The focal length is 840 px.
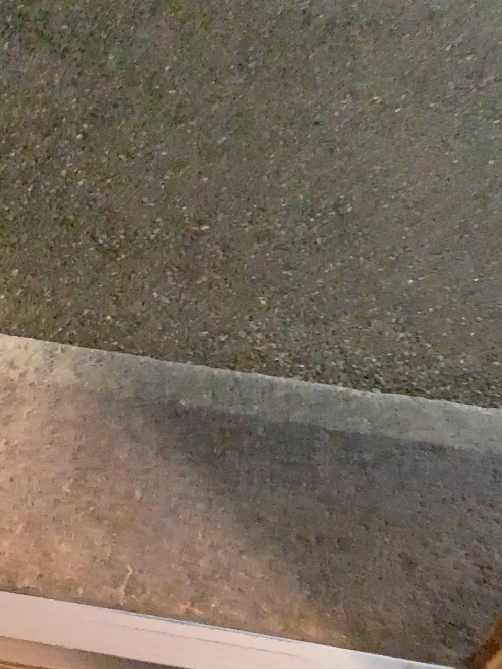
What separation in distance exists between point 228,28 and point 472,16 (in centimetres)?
72

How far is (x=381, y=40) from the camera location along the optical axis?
238cm

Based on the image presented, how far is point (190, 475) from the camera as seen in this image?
1.37 m

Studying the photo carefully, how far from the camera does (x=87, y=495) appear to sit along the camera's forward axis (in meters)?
1.35

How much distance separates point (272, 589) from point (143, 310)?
71 cm

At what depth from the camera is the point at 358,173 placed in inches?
80.0

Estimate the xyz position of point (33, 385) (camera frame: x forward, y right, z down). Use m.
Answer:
(1.49, -0.38, 0.09)

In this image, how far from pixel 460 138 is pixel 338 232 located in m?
0.49

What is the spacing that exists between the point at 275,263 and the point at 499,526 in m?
0.78

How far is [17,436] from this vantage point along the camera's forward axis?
1.42m

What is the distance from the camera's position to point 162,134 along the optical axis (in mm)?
2096

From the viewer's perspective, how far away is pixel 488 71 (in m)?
2.31

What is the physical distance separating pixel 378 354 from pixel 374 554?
1.71ft

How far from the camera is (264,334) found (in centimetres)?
172

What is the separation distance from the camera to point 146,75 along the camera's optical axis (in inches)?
88.1

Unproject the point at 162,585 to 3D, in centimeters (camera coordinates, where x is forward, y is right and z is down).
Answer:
(125, -13, 38)

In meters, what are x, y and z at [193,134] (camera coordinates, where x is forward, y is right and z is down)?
(2.10, -0.14, -0.49)

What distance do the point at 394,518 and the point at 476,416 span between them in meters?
0.26
